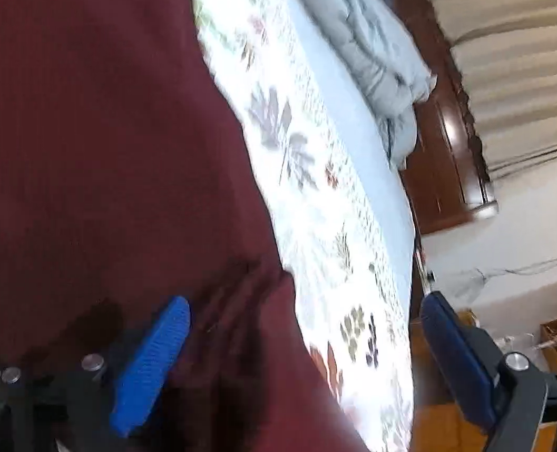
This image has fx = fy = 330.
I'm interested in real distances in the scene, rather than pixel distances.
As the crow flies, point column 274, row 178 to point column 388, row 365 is 35.5 cm.
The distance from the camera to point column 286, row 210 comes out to 29.2 cm.
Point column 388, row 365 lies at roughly 45.3 cm from the camera.
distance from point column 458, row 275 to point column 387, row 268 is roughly 166.9 cm
